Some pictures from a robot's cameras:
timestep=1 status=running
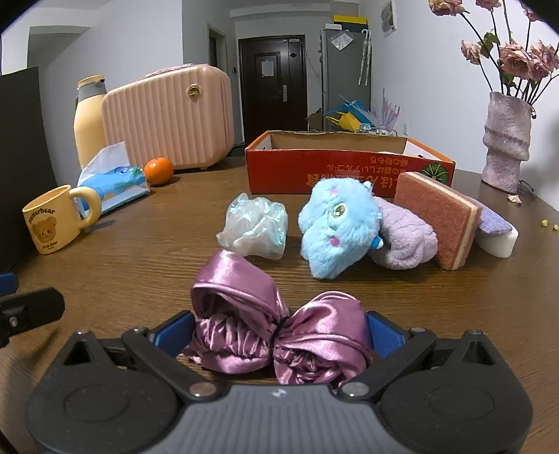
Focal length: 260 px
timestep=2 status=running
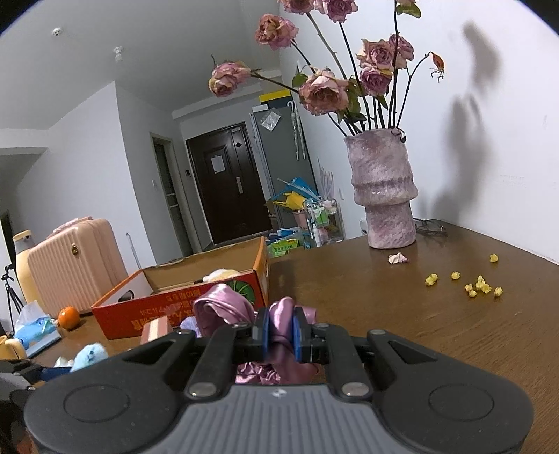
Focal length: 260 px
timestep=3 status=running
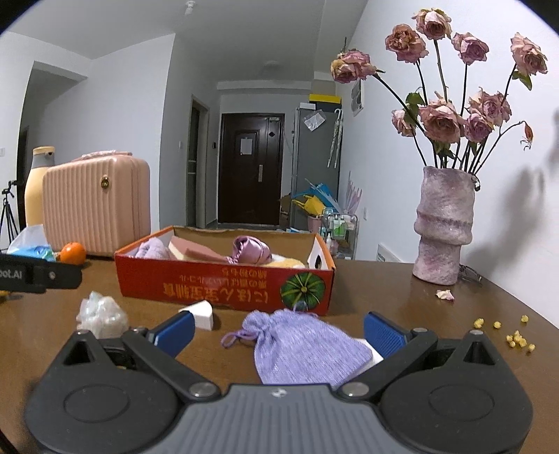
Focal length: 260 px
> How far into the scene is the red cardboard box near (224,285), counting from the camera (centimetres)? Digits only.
34.4
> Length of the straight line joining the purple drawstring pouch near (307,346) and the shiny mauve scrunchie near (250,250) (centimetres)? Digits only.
19.7
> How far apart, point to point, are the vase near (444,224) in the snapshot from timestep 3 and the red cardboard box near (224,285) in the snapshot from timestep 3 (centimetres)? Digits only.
42.1
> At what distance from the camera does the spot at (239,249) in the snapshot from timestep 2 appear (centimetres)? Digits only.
58.5
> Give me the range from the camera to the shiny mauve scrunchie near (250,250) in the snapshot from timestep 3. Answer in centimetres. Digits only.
37.8
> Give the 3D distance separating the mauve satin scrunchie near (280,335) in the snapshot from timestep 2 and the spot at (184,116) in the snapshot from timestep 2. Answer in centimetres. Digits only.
511.1
